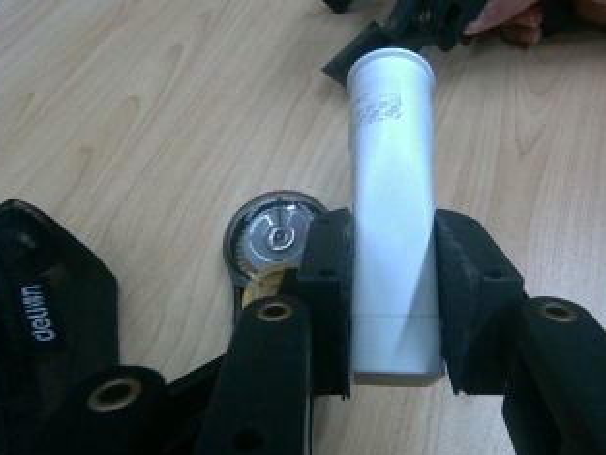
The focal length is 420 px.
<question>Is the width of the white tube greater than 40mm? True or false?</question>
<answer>false</answer>
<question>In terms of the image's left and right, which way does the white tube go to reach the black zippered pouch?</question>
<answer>left</answer>
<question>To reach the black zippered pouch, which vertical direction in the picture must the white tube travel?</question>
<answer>down</answer>
